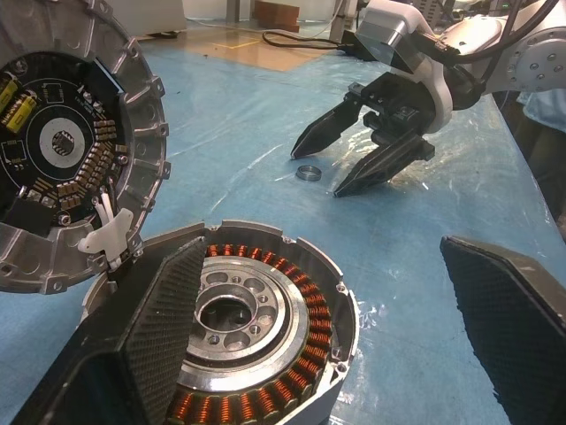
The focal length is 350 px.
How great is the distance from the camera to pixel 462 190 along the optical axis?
299 mm

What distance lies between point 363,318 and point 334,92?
415mm

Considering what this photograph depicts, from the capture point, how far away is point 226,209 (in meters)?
0.236

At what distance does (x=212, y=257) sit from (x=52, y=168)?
0.224 feet

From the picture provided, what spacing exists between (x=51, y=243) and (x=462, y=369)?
0.169 m

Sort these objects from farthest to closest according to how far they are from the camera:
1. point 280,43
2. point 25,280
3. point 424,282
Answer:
point 280,43 → point 424,282 → point 25,280

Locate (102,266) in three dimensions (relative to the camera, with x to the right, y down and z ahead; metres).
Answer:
(-0.063, 0.017, 0.120)

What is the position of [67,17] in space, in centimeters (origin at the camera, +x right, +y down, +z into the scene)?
(-6.4, -5.8, 10.1)

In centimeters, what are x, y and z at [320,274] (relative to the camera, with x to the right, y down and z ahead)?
(1.5, 2.5, 14.9)

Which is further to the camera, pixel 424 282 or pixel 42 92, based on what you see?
pixel 424 282

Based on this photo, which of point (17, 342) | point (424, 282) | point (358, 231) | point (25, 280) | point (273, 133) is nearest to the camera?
point (25, 280)

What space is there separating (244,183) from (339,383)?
0.596ft

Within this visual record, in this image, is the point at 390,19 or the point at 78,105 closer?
the point at 78,105

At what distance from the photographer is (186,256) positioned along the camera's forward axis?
0.285ft

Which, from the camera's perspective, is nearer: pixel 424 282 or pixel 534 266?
pixel 534 266

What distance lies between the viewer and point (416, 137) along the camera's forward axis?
26.3 centimetres

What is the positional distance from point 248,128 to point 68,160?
0.259 meters

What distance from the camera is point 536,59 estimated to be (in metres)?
0.251

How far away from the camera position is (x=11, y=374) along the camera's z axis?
13.0 cm

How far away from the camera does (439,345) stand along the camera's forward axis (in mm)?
164

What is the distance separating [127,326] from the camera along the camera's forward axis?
60 mm

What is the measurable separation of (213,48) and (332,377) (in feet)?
2.366

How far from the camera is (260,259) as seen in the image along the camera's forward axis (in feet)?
0.512
